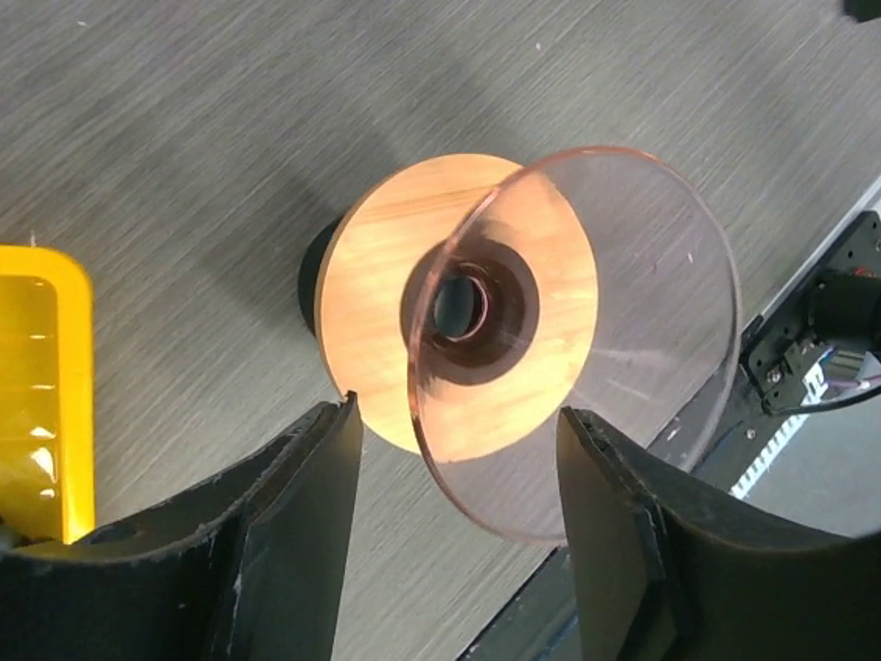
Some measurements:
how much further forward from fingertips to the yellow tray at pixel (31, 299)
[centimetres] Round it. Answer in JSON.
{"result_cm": 12}
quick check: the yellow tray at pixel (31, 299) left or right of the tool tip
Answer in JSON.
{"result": "left"}
